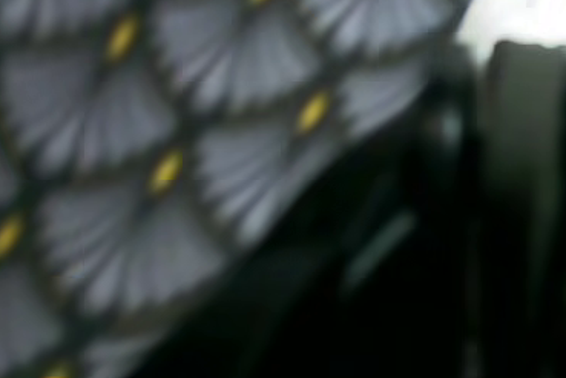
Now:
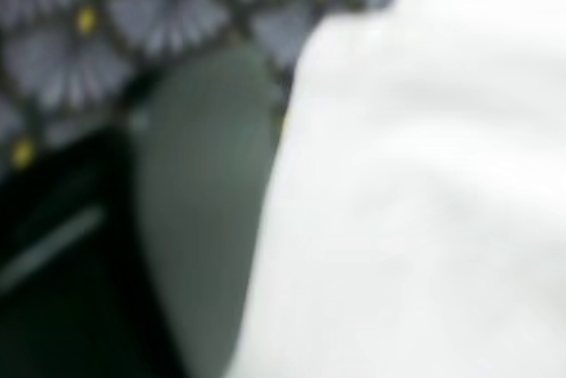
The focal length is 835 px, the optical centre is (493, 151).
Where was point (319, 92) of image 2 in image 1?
out of view
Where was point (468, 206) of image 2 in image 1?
out of view
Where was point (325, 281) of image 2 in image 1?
out of view
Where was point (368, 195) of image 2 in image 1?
out of view
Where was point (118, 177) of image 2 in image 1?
on the gripper
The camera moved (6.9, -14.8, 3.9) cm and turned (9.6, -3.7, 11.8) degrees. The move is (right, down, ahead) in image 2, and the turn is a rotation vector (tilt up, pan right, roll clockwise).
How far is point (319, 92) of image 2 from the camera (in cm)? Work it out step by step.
In image 1: out of view, so can't triangulate
Depth by eye ≈ 21.0 cm
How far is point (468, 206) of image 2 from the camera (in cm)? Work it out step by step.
In image 1: out of view, so can't triangulate
Depth by eye ≈ 19.6 cm
